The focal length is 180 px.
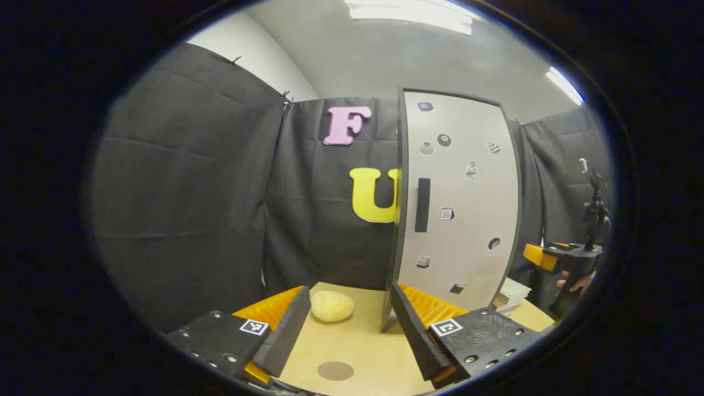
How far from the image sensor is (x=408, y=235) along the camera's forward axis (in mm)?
446

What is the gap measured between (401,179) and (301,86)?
7.747ft

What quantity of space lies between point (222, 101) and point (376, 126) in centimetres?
95.4

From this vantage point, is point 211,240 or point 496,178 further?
point 211,240

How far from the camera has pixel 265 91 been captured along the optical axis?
919 millimetres

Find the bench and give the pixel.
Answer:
(357,341)

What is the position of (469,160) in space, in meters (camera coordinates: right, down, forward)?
(0.348, -0.136, 0.419)

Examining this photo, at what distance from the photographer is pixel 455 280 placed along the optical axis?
1.340 ft

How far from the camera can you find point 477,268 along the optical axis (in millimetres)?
399

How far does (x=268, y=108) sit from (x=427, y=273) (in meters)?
1.359

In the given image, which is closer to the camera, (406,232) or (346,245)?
(406,232)

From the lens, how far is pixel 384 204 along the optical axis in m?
0.872

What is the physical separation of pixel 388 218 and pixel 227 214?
81.3 cm

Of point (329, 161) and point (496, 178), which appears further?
point (329, 161)

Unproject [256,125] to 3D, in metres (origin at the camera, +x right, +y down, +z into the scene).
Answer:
(-0.588, -0.536, 0.880)

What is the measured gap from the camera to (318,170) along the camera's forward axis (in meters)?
0.967

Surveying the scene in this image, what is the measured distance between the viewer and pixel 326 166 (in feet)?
3.184

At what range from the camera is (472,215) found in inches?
16.25
